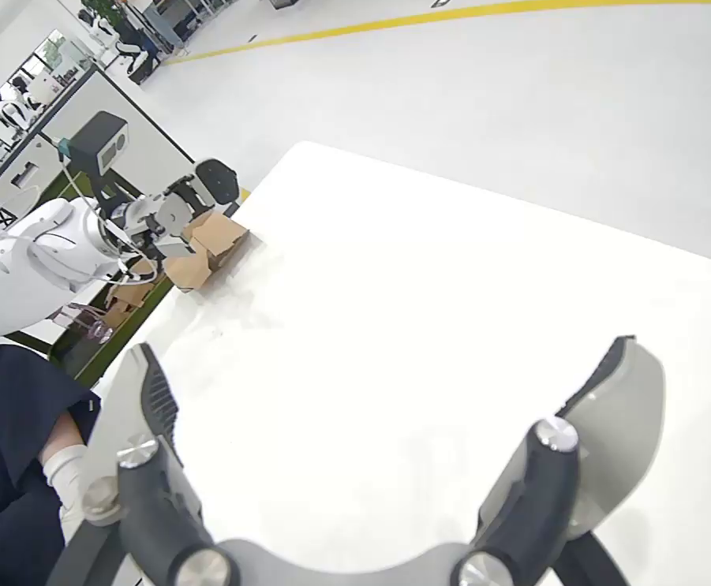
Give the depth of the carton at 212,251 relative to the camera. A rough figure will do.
It's about 61 cm away.
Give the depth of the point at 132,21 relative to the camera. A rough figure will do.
It's about 437 cm away.
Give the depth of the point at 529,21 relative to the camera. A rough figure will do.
It's about 172 cm away.
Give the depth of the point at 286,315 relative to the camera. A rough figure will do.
It's about 50 cm away.
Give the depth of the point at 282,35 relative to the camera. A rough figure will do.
It's about 329 cm away.
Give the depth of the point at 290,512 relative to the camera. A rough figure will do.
It's about 35 cm away.
